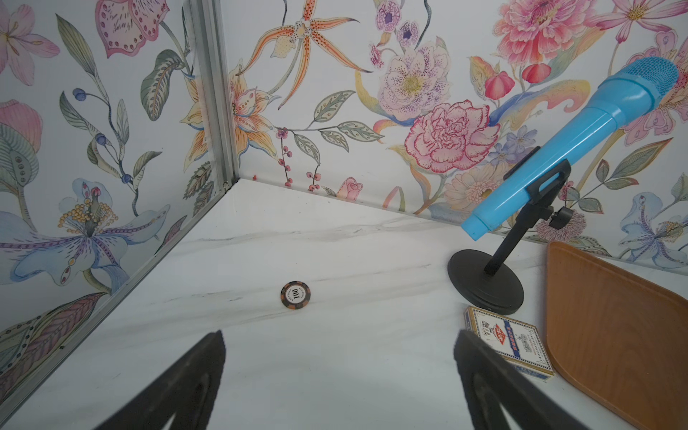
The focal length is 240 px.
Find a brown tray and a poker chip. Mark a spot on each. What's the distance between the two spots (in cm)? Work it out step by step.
Brown tray: at (617, 321), depth ≈ 37.0 cm
Poker chip: at (295, 296), depth ≈ 32.5 cm
Difference across the image ≈ 49.0 cm
Depth difference = 37.0 - 32.5 = 4.5 cm
Total distance = √(difference across the image² + depth difference²) = √(49.0² + 4.5²) = 49.2 cm
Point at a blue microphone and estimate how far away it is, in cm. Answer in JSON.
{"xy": [603, 115], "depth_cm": 24.1}
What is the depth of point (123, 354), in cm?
25.0
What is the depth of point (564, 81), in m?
0.382
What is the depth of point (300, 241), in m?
0.407
